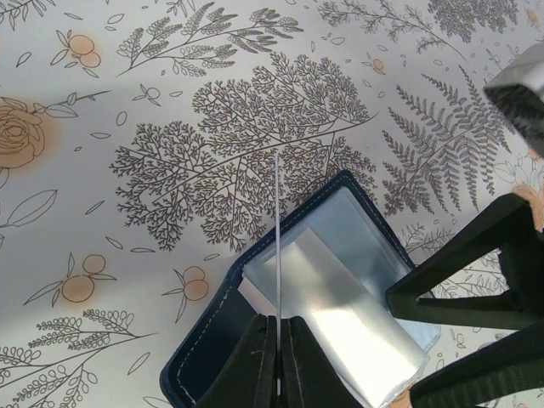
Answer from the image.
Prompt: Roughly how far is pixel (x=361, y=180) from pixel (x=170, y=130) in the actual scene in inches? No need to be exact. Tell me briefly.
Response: Straight line: 4 inches.

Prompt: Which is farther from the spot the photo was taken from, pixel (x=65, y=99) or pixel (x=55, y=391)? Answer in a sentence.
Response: Pixel (x=65, y=99) is the more distant one.

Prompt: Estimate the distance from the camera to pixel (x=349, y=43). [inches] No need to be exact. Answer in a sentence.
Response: Pixel (x=349, y=43) sits about 9 inches away.

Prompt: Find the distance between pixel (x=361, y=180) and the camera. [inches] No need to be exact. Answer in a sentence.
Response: The depth is 8 inches.

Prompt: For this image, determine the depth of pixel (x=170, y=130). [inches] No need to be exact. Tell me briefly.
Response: Depth: 7 inches.

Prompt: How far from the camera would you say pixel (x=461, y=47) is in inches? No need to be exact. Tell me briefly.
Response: Estimated at 11 inches.

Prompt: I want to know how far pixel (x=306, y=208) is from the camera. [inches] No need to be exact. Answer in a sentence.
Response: Pixel (x=306, y=208) sits about 7 inches away.

